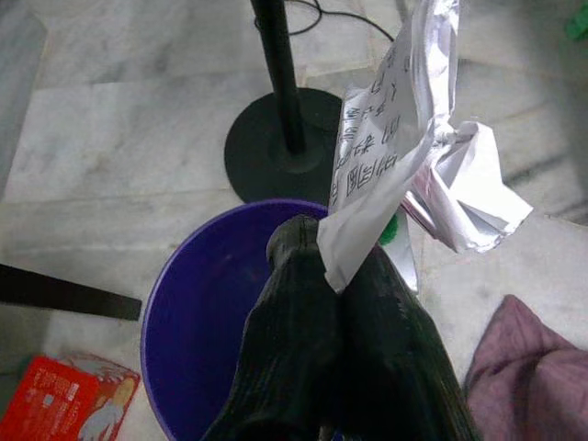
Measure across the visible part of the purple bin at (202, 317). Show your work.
True size ≈ 22.1 cm
Endpoints: (153, 411), (264, 202)
Apparent size = √((264 - 153)² + (411 - 202)²) = 237 px
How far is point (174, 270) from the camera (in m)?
0.382
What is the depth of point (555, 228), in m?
0.628
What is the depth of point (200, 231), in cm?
38.1
